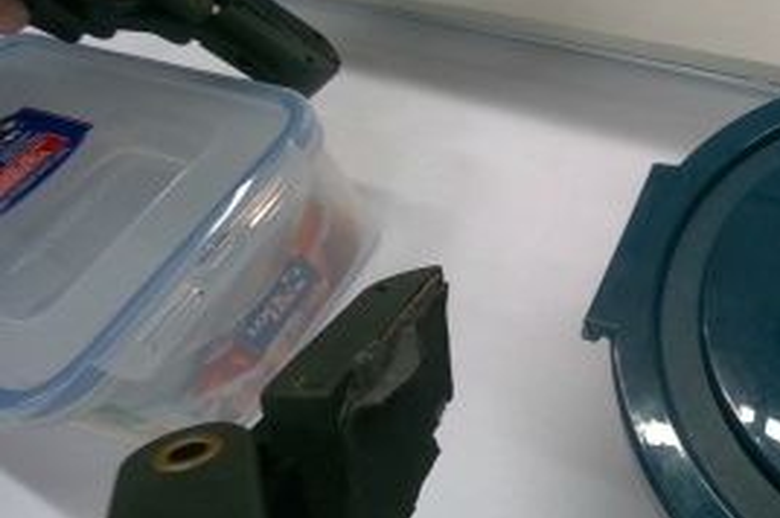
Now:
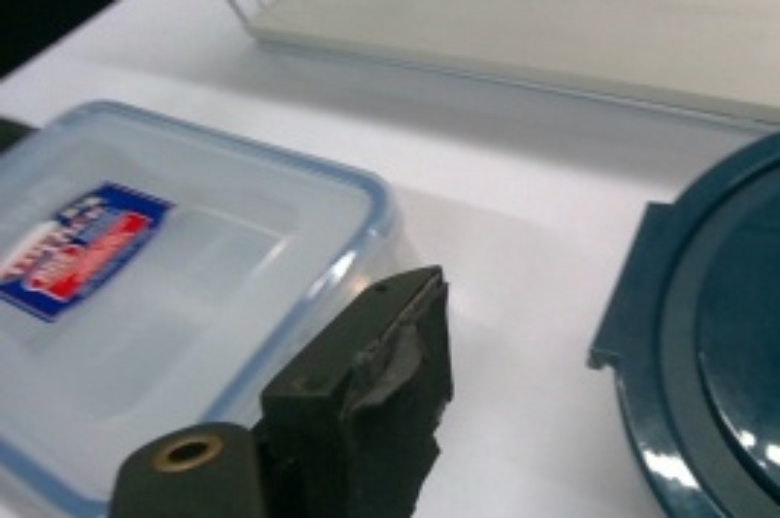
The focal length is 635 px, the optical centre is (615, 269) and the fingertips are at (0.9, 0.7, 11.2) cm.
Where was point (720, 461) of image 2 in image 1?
[721, 445]
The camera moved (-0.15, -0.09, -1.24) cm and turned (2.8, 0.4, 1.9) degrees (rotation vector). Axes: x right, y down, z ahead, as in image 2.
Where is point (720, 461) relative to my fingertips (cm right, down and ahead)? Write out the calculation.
In image 1: (721, 445)
Lens distortion: small
With the camera's turn undone = (721, 445) rotated by (-2.8, -0.4, -1.9) degrees = (724, 475)
Disparity in y = 475 - 461 = 14 px
Pixels from centre = 475 - 269 = 206 px
Depth = (focal length * move down - pixels from centre * move ahead) / disparity = (635 * (-0.09) - 206 * (-1.24)) / 14 = (-57.15 - (-255.44)) / 14 = 198.29 / 14 = 14.2 cm
Right of the camera = (x - centre x) * depth / focal length = (720 - 615) * 14.2 / 635 = 2.3 cm
Down from the camera = (y - centre y) * depth / focal length = (461 - 269) * 14.2 / 635 = 4.3 cm
From the fingertips = (right, down, depth) - fingertips = (2.3, 4.3, 14.2) - (0.9, 0.7, 11.2) = (1.4, 3.6, 3.0) cm
Would the fingertips close on that exact spot? no
